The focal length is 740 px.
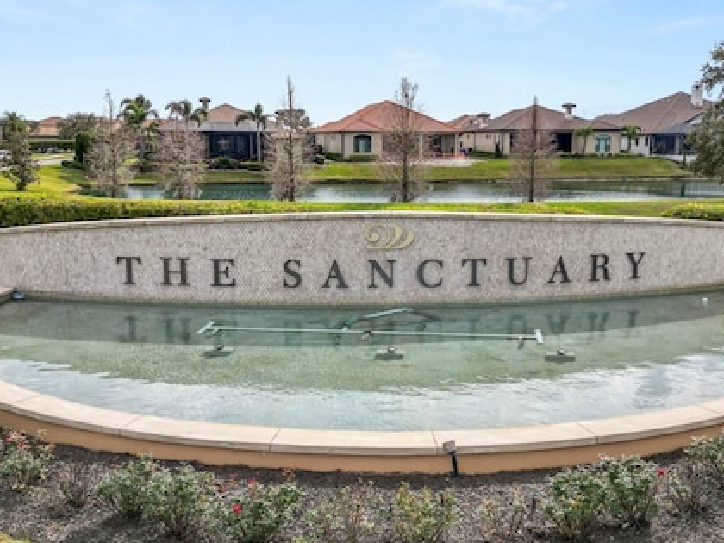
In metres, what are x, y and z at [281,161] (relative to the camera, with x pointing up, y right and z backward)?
(4.71, -3.40, -31.51)

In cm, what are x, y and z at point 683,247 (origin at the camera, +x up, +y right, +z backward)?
(47, 625, -1411)

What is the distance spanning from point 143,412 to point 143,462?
2259mm

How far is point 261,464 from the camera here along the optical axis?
6426 millimetres

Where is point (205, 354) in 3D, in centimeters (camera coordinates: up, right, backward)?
(-115, -217, -1041)

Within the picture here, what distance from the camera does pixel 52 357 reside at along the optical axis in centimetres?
1017

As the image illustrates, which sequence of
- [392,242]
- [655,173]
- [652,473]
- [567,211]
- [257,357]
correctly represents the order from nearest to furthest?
[652,473], [257,357], [392,242], [567,211], [655,173]

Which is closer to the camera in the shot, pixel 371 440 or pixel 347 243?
pixel 371 440

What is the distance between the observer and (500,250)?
13.6 metres

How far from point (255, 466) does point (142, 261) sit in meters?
8.09

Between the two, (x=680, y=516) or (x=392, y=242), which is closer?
(x=680, y=516)

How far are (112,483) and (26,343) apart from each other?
6.04 m

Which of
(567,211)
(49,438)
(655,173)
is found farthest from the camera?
(655,173)

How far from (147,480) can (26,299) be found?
9.32 meters

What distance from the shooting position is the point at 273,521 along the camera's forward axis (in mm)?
5150

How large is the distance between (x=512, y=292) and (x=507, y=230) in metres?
1.16

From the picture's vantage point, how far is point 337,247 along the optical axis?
13.4 m

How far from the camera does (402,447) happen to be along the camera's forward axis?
6241 mm

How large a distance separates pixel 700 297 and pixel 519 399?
7.31 meters

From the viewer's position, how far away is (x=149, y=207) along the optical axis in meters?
14.9

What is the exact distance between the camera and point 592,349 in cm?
1037

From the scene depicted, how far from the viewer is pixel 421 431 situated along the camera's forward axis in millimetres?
6851

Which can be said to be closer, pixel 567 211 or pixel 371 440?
pixel 371 440
